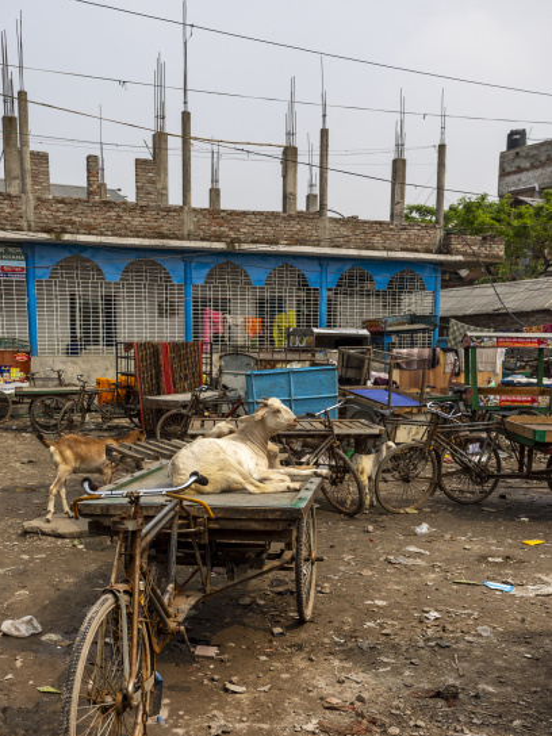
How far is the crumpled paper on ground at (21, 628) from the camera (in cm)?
512.5
